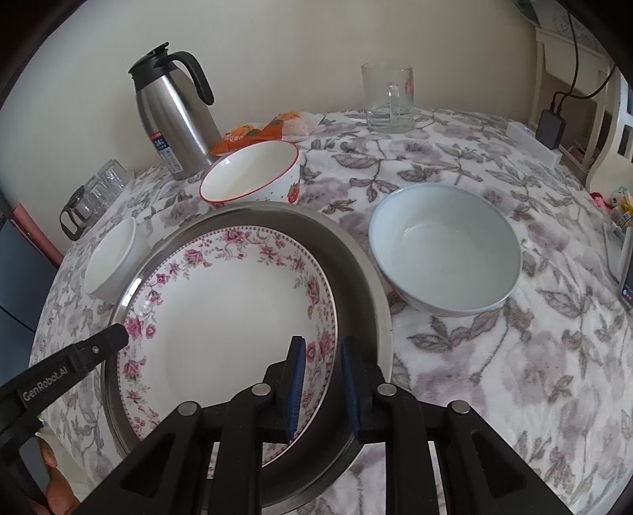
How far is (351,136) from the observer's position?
34.4cm

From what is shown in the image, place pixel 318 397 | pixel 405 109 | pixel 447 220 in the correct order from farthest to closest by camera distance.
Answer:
1. pixel 405 109
2. pixel 447 220
3. pixel 318 397

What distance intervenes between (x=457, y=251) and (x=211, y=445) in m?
0.204

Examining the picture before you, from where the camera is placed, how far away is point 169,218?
0.320 metres

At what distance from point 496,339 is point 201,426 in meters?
0.200

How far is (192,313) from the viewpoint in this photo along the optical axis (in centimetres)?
18.3

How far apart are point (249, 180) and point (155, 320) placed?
206mm

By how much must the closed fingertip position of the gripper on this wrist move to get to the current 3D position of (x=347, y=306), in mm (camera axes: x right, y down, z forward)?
(13, -22, 2)

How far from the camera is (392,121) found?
1.029 ft

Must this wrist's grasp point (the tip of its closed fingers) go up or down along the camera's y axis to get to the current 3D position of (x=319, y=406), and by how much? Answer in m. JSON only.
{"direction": "down", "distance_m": 0.024}

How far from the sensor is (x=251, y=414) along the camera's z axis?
0.066 meters

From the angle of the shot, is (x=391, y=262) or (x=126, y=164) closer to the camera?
(x=391, y=262)

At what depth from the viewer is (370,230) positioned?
0.161 m

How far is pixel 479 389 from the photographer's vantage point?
0.451 ft

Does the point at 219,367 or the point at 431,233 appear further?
the point at 431,233

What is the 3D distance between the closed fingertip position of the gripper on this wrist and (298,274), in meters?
0.055

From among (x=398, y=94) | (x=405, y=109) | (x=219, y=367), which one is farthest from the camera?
(x=405, y=109)

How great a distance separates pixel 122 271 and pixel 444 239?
1.083 ft

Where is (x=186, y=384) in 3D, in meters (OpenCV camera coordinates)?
(-0.103, 0.080, 0.154)

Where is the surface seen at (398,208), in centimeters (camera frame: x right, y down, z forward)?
(6.1, -5.6, 18.0)

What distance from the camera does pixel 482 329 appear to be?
0.160m

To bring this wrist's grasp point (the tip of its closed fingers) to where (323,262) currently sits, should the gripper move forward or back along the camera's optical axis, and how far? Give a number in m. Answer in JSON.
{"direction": "forward", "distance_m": 0.021}

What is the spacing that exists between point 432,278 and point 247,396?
155 millimetres

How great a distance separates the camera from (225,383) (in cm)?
15.0

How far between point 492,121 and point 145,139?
2.808ft

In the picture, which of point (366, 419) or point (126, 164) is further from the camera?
point (126, 164)

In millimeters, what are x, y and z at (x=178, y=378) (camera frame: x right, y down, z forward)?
(-112, 78, 157)
